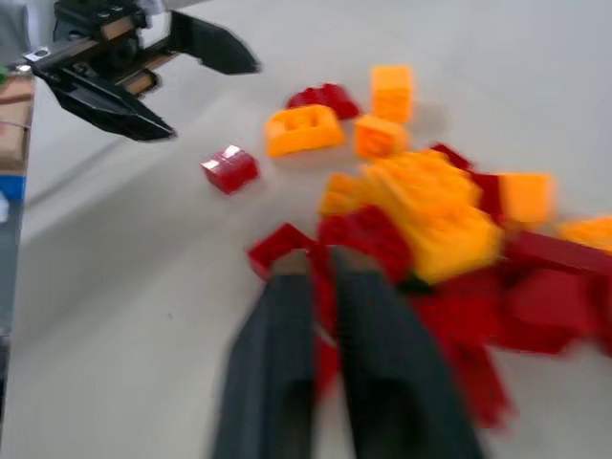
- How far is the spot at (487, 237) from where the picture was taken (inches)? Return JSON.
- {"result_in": 6.6}
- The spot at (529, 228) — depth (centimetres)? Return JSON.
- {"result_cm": 20.1}
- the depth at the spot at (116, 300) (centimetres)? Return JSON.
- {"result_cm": 22.6}
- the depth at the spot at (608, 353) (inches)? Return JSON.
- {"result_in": 6.6}
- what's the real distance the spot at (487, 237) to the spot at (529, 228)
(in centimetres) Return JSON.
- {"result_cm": 5.2}
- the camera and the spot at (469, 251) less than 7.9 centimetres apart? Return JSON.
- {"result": false}
